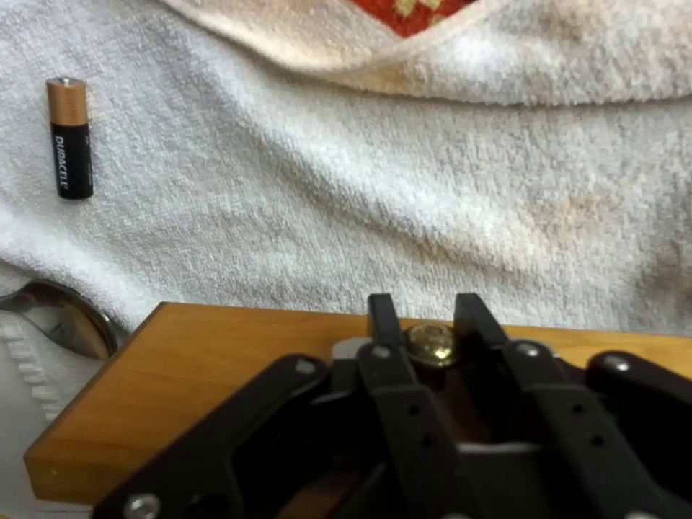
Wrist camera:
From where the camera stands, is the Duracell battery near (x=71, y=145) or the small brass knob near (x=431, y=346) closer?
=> small brass knob
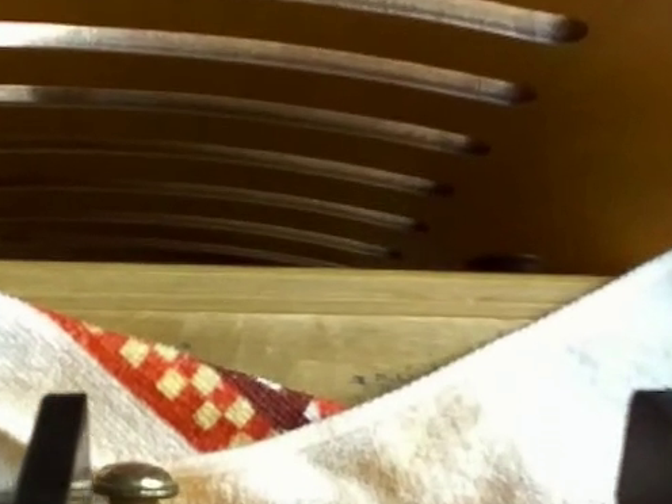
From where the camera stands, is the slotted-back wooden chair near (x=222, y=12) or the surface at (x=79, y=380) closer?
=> surface at (x=79, y=380)
